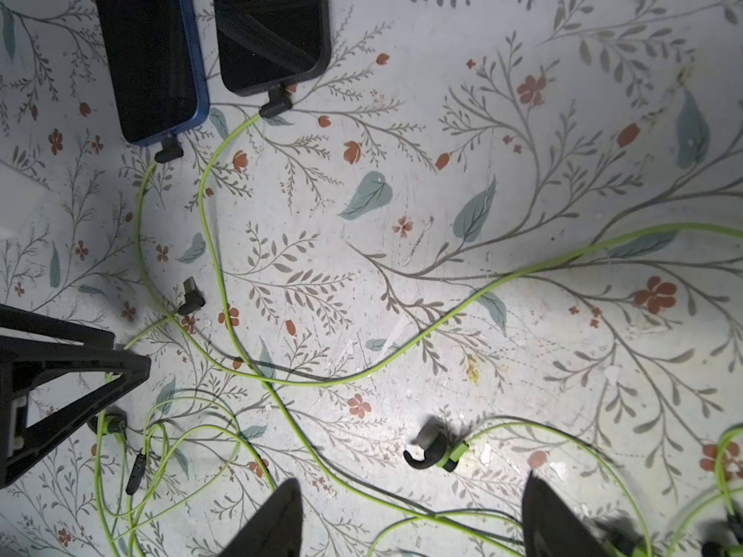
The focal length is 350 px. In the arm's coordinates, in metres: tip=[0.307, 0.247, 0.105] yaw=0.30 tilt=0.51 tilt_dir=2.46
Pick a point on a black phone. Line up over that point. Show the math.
Black phone: pixel (273, 35)
Going straight down, the gripper lands at: (471, 397)
Offset right in the picture ≈ -0.113 m
Offset up in the picture ≈ 0.187 m
Picture right, in the arm's axes = (cos(yaw), sin(yaw)) = (cos(0.30), sin(0.30)) = (0.955, 0.296)
Picture up, in the arm's axes = (-sin(yaw), cos(yaw)) = (-0.296, 0.955)
Move = offset right * picture right + offset up * picture up = -0.113 * (0.955, 0.296) + 0.187 * (-0.296, 0.955) = (-0.163, 0.145) m
New position = tip + move = (0.307, 0.247) + (-0.163, 0.145) = (0.144, 0.392) m
Distance to move = sqrt((-0.163)^2 + 0.145^2) = 0.218 m
Already lined up (within 0.02 m)? 0.218 >= 0.02, so no
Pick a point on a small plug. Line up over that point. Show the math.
Small plug: pixel (193, 303)
Going straight down, the gripper lands at: (471, 397)
Offset right in the picture ≈ -0.181 m
Offset up in the picture ≈ 0.044 m
Picture right, in the arm's axes = (cos(yaw), sin(yaw)) = (cos(0.30), sin(0.30)) = (0.955, 0.296)
Picture up, in the arm's axes = (-sin(yaw), cos(yaw)) = (-0.296, 0.955)
Move = offset right * picture right + offset up * picture up = -0.181 * (0.955, 0.296) + 0.044 * (-0.296, 0.955) = (-0.186, -0.012) m
New position = tip + move = (0.307, 0.247) + (-0.186, -0.012) = (0.121, 0.235) m
Distance to move = sqrt((-0.186)^2 + (-0.012)^2) = 0.186 m
Already lined up (within 0.02 m)? 0.186 >= 0.02, so no
